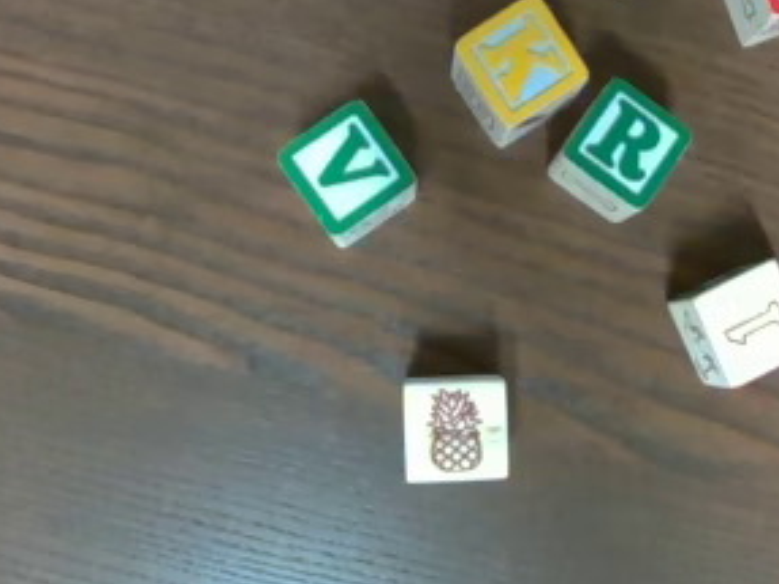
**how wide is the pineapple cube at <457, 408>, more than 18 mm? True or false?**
True

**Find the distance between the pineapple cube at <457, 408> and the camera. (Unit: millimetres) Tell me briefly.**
Somewhere near 258 mm.

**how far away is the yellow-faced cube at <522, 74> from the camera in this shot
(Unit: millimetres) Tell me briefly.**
Estimated at 258 mm.

